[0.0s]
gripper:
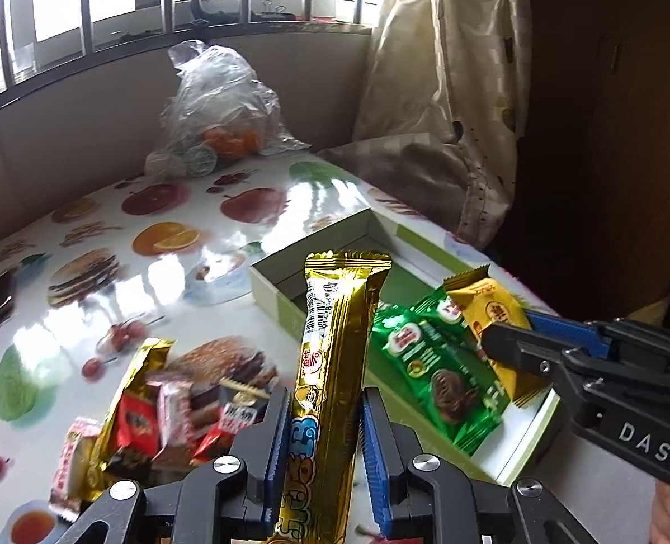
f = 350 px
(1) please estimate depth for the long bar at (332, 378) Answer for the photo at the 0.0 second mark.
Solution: 108mm
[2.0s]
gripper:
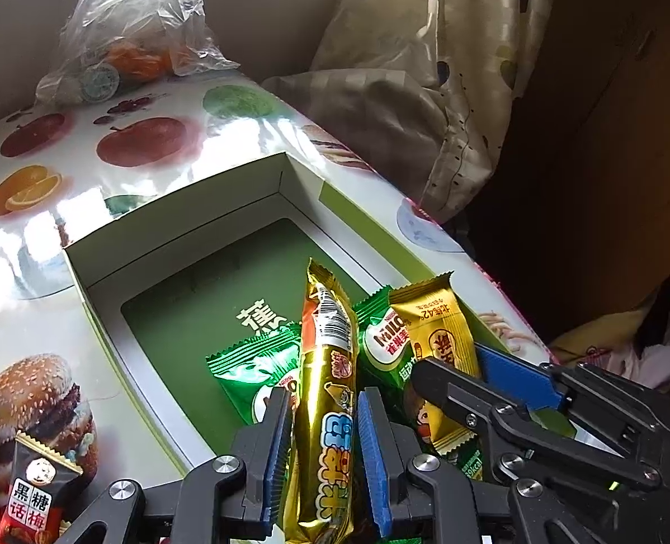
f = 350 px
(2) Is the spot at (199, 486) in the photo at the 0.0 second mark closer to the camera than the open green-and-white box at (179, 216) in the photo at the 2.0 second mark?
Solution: yes
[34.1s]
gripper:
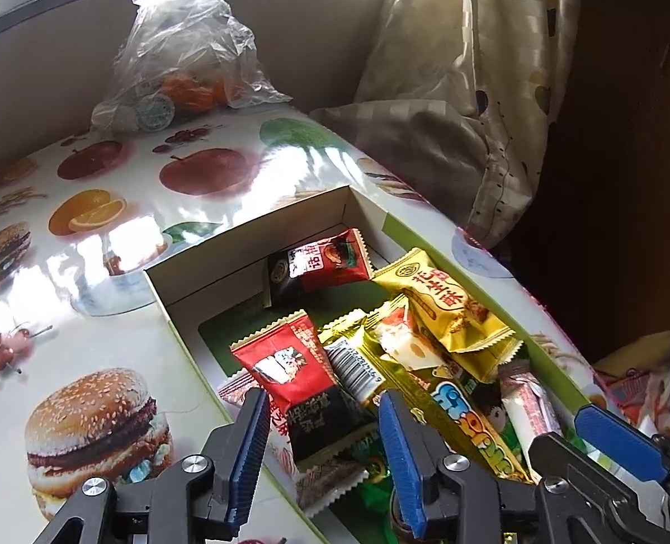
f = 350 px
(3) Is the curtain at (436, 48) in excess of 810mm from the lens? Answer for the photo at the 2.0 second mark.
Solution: no
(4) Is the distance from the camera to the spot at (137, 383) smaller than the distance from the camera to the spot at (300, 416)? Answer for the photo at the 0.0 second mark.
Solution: no
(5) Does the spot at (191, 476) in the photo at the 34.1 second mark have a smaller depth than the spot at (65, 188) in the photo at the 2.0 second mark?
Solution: yes
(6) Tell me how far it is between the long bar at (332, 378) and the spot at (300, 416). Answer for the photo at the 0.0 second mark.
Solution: 16mm
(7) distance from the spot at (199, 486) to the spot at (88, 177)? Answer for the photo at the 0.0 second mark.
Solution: 575mm
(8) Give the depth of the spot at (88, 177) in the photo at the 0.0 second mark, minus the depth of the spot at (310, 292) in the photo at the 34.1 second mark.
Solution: 244mm
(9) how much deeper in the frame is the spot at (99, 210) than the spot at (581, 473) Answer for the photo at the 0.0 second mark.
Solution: 218mm
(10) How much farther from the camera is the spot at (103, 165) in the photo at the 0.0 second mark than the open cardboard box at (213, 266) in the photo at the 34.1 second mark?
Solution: 263mm
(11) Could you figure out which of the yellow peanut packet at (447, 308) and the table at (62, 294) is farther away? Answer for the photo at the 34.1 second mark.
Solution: the table
